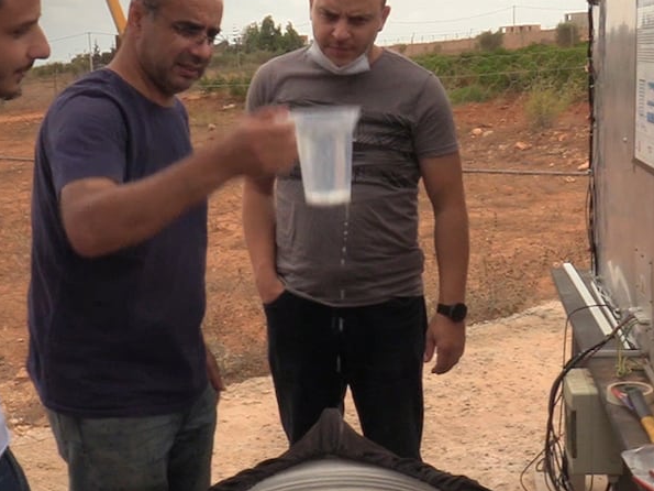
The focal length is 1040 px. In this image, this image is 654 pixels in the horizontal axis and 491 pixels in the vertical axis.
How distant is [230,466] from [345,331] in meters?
1.96

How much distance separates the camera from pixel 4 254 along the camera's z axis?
1266 centimetres

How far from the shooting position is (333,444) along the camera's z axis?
2171mm

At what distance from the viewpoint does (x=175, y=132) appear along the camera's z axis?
2.60 m

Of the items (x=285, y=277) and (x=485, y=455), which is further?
(x=485, y=455)

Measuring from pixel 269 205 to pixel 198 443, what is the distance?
1219 mm

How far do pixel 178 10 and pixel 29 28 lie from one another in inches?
21.8

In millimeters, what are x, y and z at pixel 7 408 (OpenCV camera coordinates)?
(-2049, 1046, 6620)

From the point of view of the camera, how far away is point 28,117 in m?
28.8

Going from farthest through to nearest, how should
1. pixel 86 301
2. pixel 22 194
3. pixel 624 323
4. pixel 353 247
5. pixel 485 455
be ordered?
1. pixel 22 194
2. pixel 485 455
3. pixel 353 247
4. pixel 624 323
5. pixel 86 301

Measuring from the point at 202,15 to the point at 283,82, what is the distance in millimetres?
1112

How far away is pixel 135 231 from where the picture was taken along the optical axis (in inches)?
83.6

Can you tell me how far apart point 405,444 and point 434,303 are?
4.93 m

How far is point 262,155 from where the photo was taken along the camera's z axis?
2.02 meters

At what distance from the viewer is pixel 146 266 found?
8.12 feet

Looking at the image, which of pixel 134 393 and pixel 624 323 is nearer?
pixel 134 393

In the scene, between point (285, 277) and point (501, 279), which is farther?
point (501, 279)

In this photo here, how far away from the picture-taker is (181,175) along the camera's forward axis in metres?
2.07

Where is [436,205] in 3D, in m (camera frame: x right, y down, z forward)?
(0.38, -0.14, 3.64)

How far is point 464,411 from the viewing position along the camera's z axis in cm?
595

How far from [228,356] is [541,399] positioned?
2.34 meters

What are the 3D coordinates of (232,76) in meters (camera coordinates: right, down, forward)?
(-2.95, -5.27, 32.44)

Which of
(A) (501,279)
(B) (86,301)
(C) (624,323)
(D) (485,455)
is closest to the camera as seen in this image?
(B) (86,301)
